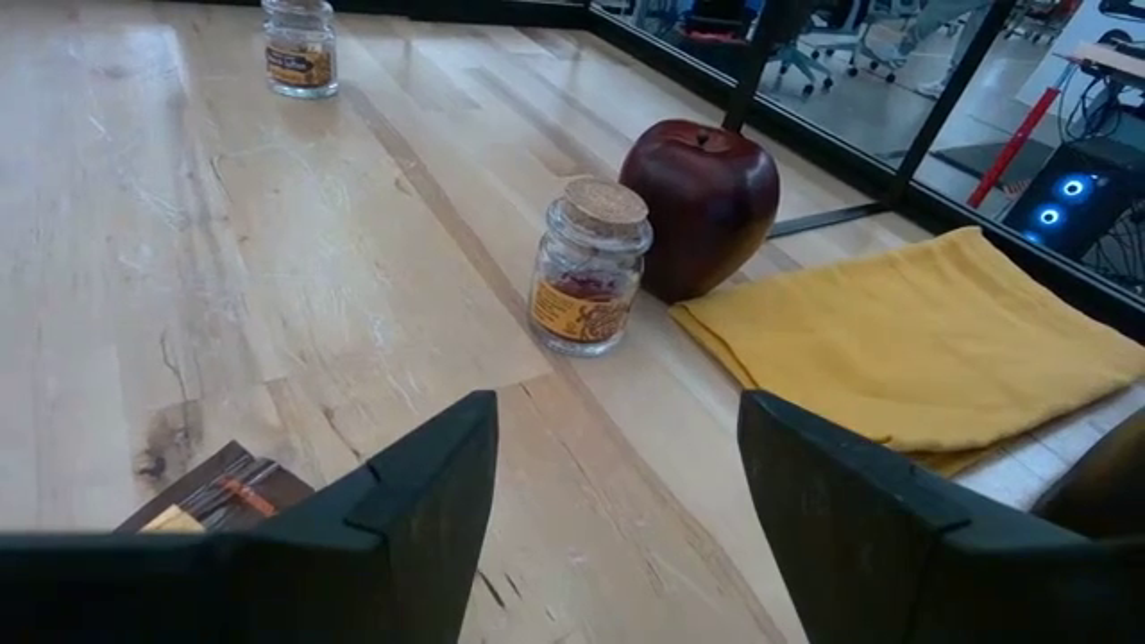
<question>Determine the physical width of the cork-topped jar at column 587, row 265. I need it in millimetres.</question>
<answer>39</answer>
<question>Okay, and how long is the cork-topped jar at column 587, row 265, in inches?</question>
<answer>3</answer>
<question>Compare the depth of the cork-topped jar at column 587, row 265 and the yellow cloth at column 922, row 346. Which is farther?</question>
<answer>yellow cloth</answer>
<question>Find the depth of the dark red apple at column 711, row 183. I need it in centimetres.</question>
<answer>22</answer>
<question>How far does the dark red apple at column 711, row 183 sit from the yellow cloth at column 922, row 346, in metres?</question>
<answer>0.14</answer>
